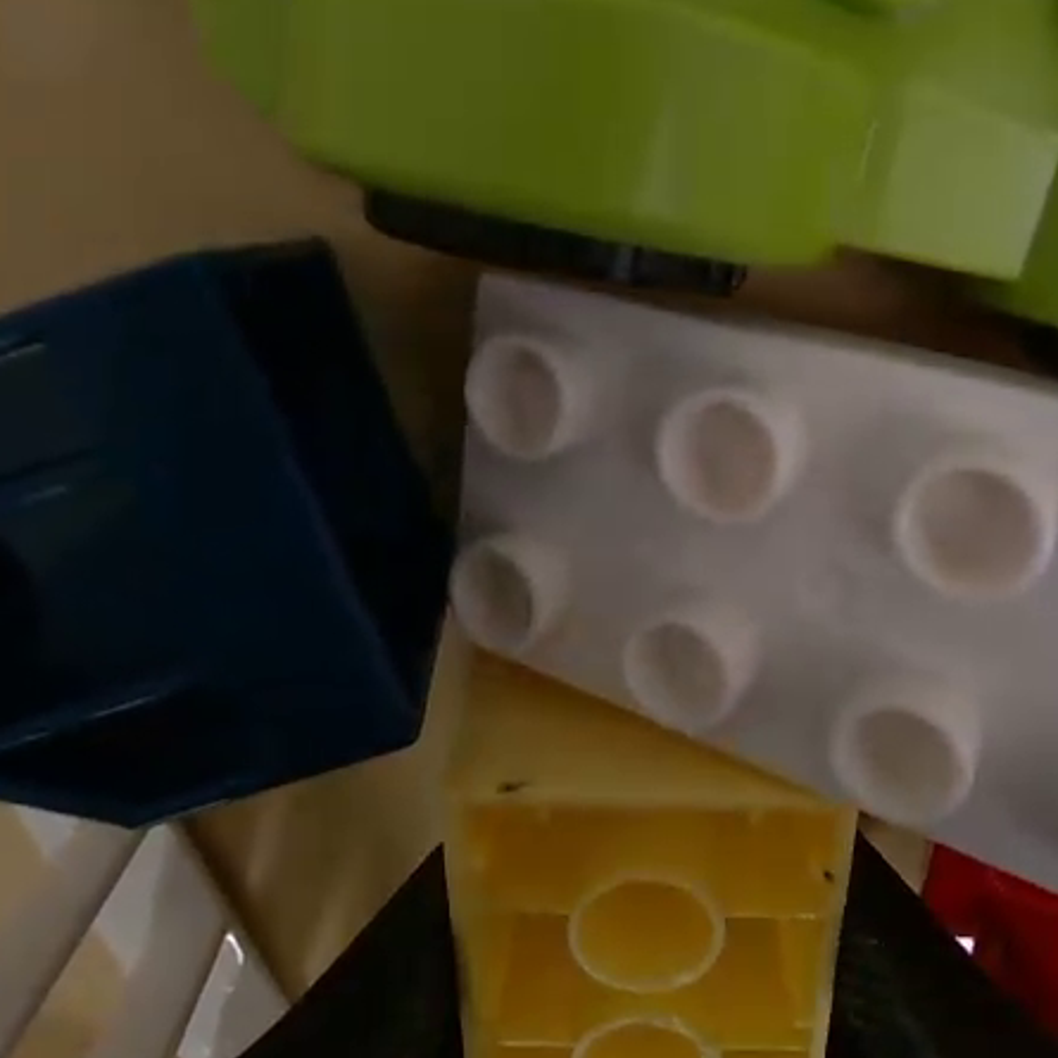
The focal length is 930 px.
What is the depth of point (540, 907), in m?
0.069
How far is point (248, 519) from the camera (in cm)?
6.1
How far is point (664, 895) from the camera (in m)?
0.074
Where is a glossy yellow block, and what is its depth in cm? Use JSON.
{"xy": [645, 937], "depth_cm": 7.3}
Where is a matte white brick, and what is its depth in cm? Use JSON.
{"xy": [830, 595], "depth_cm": 6.0}
